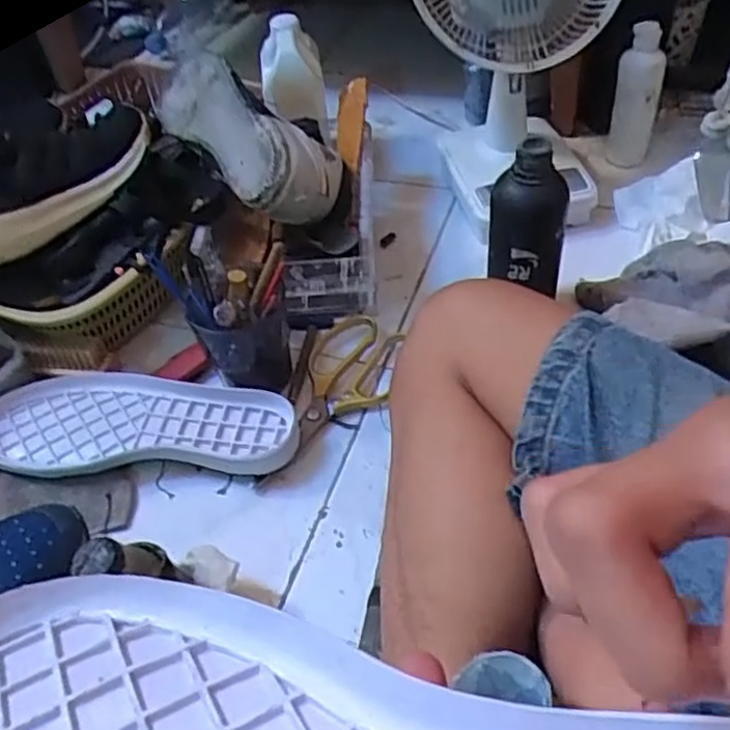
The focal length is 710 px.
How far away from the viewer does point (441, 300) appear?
52.4cm

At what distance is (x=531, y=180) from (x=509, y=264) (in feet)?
0.26

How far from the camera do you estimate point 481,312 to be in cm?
50.8

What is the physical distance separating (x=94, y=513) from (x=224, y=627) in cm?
41.5

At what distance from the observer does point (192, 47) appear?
113.2 centimetres

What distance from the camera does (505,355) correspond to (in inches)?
19.27

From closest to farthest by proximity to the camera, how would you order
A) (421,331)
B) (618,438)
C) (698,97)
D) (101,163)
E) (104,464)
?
(618,438) → (421,331) → (104,464) → (101,163) → (698,97)

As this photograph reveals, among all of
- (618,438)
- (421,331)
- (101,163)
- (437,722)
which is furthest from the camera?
(101,163)

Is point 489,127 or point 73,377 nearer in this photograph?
point 73,377

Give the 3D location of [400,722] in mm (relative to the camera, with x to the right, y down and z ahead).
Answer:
(9, 87, 175)

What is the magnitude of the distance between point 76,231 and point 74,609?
0.53 meters

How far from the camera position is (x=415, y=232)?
0.81 metres

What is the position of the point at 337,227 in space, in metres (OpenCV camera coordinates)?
(-0.027, -0.133, 0.694)

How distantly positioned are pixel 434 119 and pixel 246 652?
0.87m

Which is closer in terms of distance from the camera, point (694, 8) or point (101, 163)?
point (101, 163)

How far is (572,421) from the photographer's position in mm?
438

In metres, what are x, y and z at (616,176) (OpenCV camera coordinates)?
(0.307, -0.230, 0.872)

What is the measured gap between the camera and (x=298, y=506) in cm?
58.7

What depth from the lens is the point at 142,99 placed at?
961 millimetres

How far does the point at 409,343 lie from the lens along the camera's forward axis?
1.718 ft

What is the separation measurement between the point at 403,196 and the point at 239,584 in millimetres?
511

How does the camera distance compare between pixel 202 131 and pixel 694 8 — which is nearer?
pixel 202 131

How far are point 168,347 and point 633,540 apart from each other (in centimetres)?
63.5
